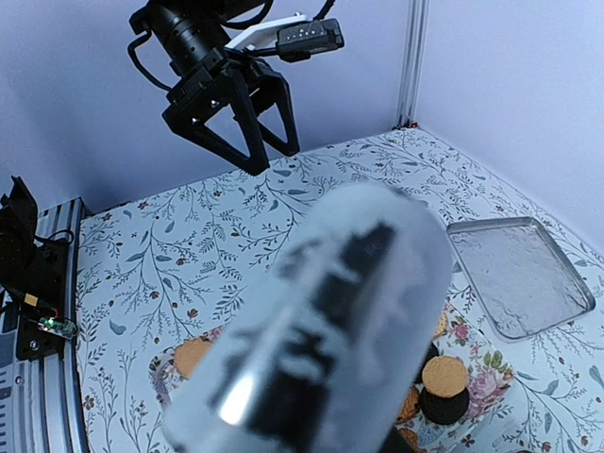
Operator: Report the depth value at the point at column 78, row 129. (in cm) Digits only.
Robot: 42.6
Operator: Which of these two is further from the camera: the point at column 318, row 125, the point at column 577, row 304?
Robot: point at column 318, row 125
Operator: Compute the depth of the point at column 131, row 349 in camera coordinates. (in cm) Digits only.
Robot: 28.3
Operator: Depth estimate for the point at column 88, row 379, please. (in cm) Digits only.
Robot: 25.0
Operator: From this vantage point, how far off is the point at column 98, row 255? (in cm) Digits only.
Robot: 38.3
